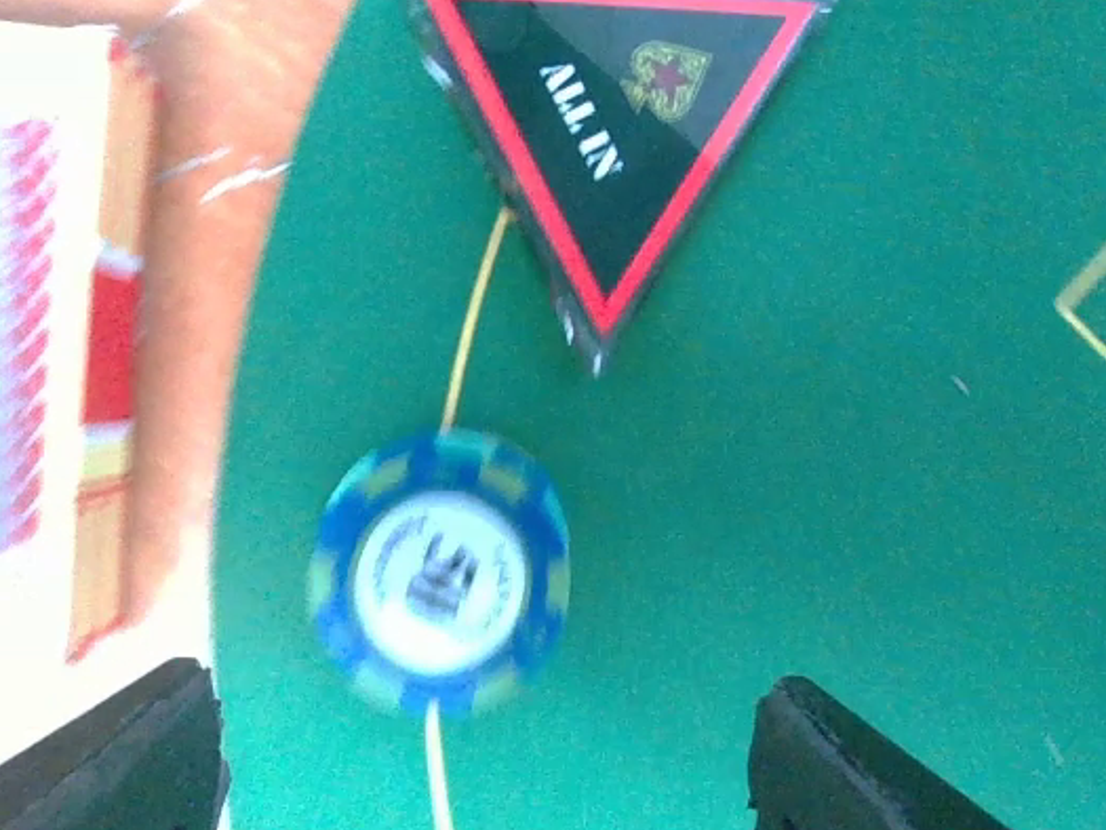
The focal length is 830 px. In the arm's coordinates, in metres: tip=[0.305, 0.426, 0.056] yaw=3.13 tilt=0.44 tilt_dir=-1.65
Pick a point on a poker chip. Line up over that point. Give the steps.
Poker chip: at (437, 569)
Going straight down, the gripper lands at: (487, 641)
Offset right in the image ~ -0.008 m
Offset up in the image ~ 0.011 m
Image right, in the arm's axes = (cos(yaw), sin(yaw)) = (cos(3.13), sin(3.13)) = (-1.000, 0.012)
Image up, in the arm's axes = (-sin(yaw), cos(yaw)) = (-0.012, -1.000)
Move = offset right * image right + offset up * image up = -0.008 * (-1.000, 0.012) + 0.011 * (-0.012, -1.000) = (0.008, -0.011) m
Target = tip + move = (0.305, 0.426) + (0.008, -0.011) = (0.313, 0.415) m
Length of the move = sqrt(0.008**2 + (-0.011)**2) = 0.014 m
Lined up already (within 0.02 m)? 0.014 < 0.02, so yes
